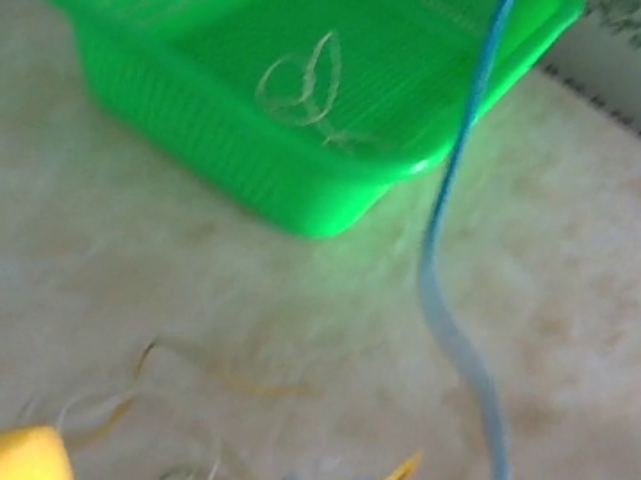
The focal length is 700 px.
The estimated depth of the point at [225, 299] from the camera is thirty-eight centimetres.
From the viewpoint of this photo, the point at [314, 264] is forty-one centimetres away.
The point at [567, 331] sits forty-two centimetres from the camera.
From where the picture was taken, the point at [93, 356] is about thirty-four centimetres away.
Between the point at [305, 0] and the point at [556, 249], the more distant from the lens is the point at [305, 0].
The point at [88, 182] lies at roughly forty-one centimetres from the camera.
The point at [556, 249] and the point at [88, 182] sit about thirty centimetres from each other.
